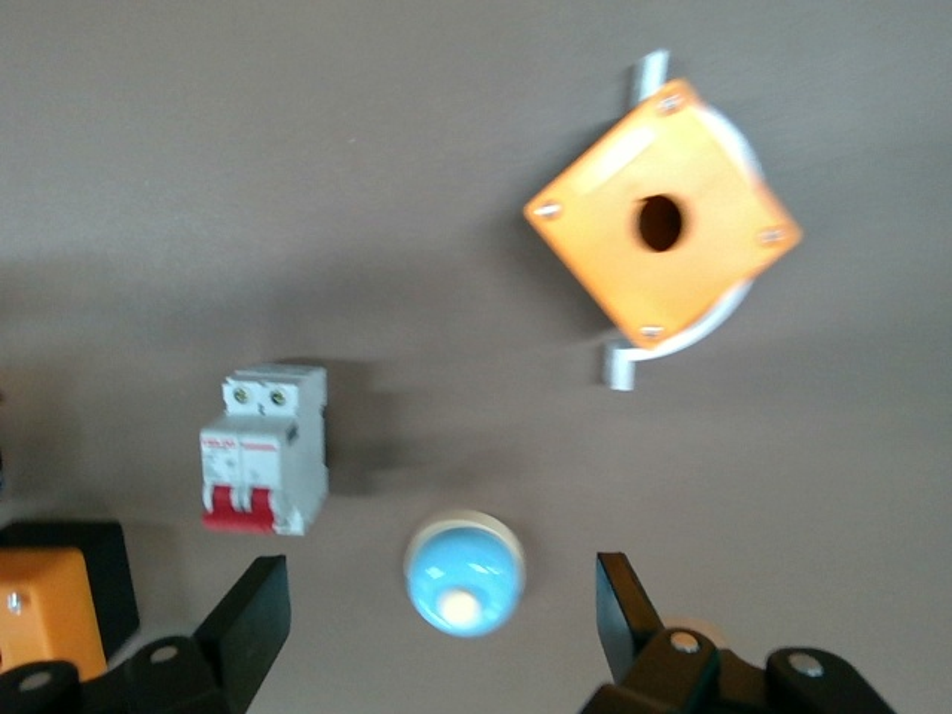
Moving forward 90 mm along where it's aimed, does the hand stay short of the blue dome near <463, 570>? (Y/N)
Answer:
Y.
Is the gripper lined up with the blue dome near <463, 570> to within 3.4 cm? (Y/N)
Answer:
N.
